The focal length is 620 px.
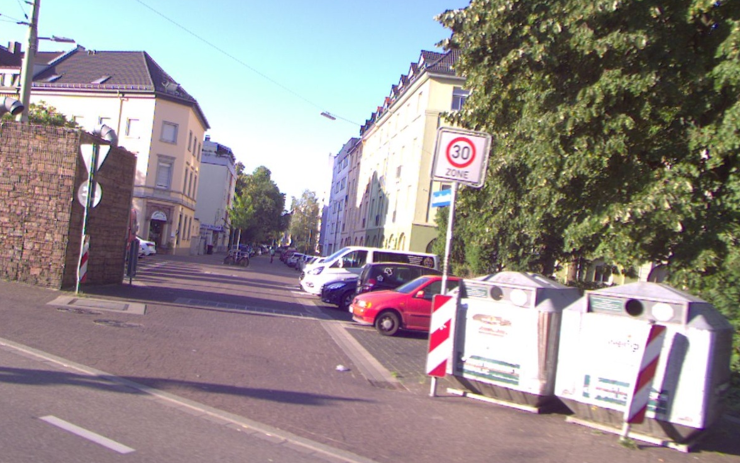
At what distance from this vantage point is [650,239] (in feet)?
35.6

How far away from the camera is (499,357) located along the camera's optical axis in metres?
7.71

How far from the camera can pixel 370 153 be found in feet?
206

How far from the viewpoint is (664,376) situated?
22.0ft

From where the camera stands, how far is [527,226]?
45.4 feet

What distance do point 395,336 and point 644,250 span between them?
17.5 ft

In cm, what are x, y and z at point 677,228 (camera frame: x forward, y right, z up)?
(1058, 490, 4)

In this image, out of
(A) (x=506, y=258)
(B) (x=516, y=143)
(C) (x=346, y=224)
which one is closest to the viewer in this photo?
(B) (x=516, y=143)

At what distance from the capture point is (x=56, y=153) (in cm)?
1338

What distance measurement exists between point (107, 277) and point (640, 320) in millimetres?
12642

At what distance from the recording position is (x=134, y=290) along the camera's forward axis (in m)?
16.1

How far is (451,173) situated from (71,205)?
9352 mm

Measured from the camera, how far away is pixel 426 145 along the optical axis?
42.5 m

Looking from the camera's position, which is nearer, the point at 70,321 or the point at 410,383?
the point at 410,383

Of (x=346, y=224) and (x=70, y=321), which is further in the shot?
(x=346, y=224)

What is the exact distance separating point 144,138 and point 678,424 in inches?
1747

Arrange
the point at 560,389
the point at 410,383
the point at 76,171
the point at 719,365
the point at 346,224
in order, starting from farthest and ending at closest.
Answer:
1. the point at 346,224
2. the point at 76,171
3. the point at 410,383
4. the point at 560,389
5. the point at 719,365

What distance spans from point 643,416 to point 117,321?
7.85 m

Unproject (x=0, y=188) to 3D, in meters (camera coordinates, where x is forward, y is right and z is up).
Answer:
(13.34, -8.39, 0.94)

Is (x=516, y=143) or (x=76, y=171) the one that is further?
(x=516, y=143)

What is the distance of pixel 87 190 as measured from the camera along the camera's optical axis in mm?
13094

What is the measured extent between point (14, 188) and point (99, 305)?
12.2 ft

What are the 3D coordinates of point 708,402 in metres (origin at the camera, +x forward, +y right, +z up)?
(6.54, 3.37, -1.65)
